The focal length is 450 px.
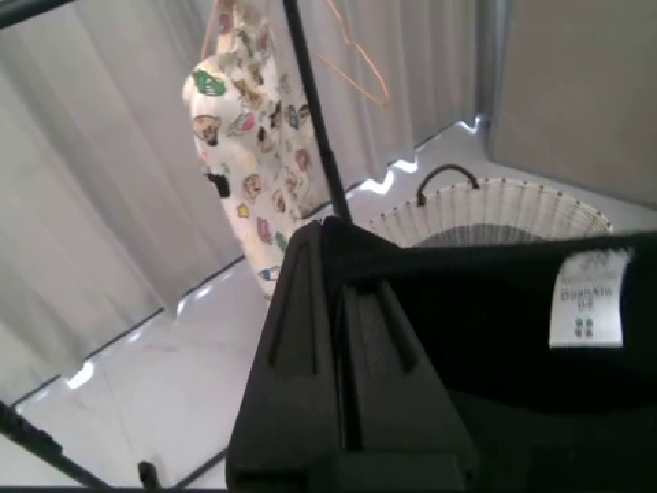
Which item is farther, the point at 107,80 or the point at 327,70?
the point at 327,70

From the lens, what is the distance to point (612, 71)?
1481mm

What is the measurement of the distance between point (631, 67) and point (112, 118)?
158.4 cm

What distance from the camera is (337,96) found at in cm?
171.7

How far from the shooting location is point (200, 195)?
1578 mm

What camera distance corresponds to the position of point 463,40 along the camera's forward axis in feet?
6.624

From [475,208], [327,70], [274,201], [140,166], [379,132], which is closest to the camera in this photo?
[274,201]

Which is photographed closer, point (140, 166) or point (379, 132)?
point (140, 166)

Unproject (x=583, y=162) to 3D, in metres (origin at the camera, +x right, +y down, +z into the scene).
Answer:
(0.917, -0.305, 1.691)

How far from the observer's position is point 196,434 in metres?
1.259

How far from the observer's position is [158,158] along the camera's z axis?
4.644 feet

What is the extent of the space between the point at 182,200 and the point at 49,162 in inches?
17.54

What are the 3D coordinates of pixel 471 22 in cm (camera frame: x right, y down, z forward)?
(61.6, -97.4, 198.8)

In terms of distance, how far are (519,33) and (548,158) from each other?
1.550 ft

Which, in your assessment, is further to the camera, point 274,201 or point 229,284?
point 229,284

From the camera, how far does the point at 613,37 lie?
4.703ft

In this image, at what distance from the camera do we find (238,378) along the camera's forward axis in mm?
1372

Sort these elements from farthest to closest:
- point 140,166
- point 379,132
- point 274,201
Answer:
1. point 379,132
2. point 140,166
3. point 274,201

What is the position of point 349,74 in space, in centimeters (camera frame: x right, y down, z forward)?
(7.7, -65.5, 170.7)

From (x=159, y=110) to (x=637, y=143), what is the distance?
153.9 centimetres

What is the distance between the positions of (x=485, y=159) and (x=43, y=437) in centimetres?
189.6

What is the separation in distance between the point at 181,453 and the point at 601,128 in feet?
5.595

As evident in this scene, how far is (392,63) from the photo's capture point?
1800 mm
